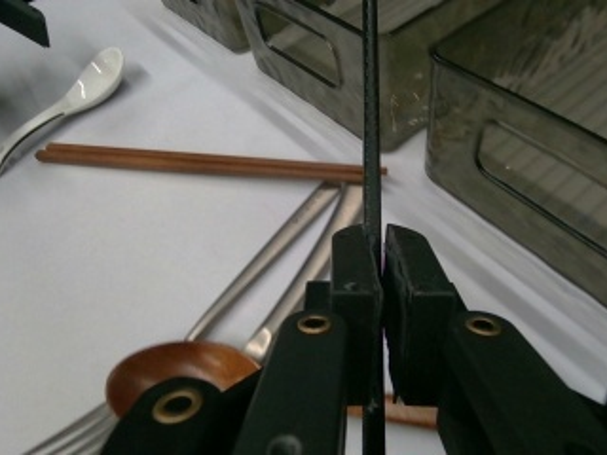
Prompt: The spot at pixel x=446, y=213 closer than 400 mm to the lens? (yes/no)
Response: Yes.

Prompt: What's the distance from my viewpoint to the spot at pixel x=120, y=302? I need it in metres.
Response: Approx. 0.227 m.

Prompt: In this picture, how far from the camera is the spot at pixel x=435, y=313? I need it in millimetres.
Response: Approx. 71 mm.

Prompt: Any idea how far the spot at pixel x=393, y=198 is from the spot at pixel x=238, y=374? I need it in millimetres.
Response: Approx. 122 mm.

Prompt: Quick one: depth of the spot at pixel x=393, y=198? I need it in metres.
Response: Approx. 0.227 m.

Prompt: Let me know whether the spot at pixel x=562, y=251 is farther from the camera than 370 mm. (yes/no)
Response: No.

